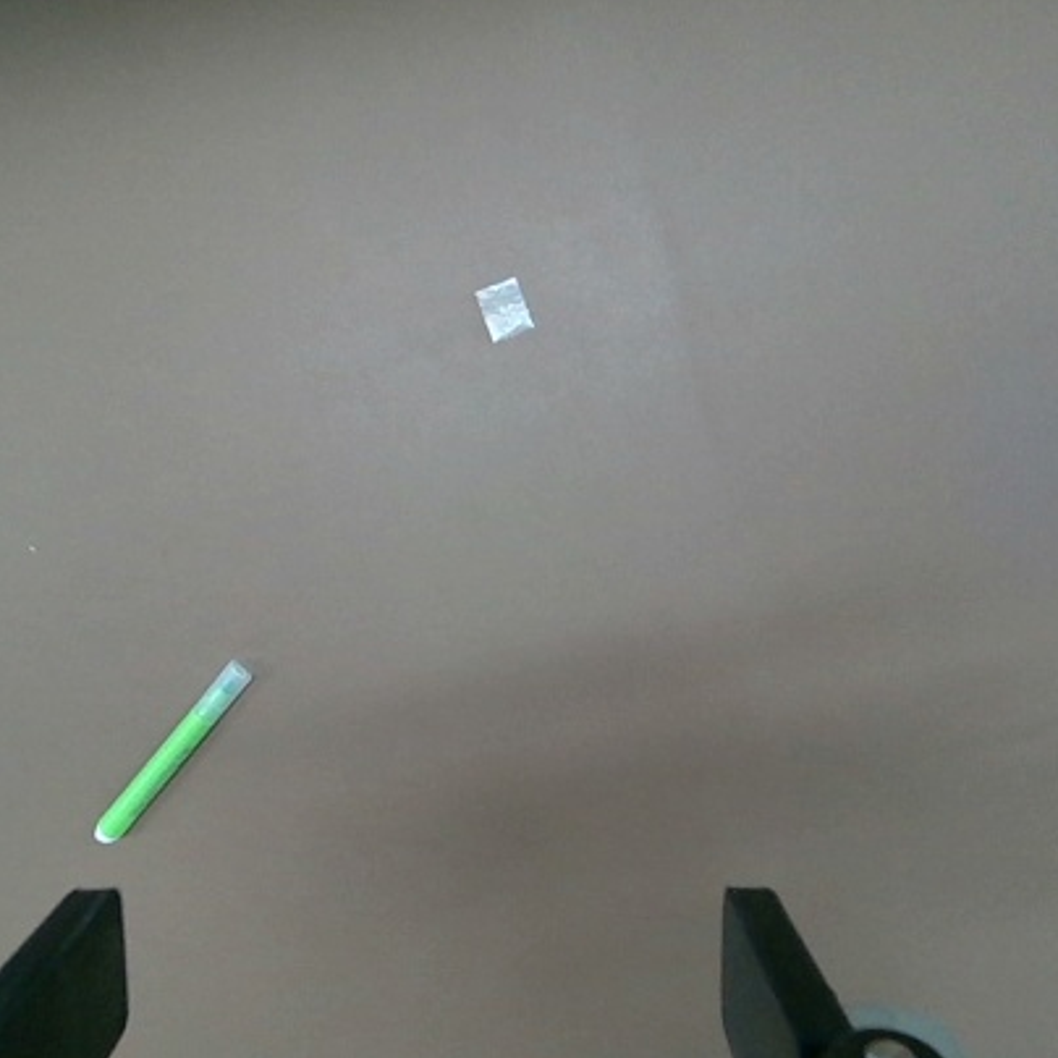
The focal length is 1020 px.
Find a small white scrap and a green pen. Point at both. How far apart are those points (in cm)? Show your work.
Small white scrap: at (504, 310), depth ≈ 55.3 cm
Green pen: at (176, 752), depth ≈ 58.1 cm
Offset across the image ≈ 31.1 cm
Depth offset = 58.1 − 55.3 = 2.8 cm
Total distance = √(offset across the image² + depth offset²) = √(31.1² + 2.8²) = 31.2 cm
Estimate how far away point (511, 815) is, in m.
0.575
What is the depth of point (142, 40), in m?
0.557
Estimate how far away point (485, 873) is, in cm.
57.8
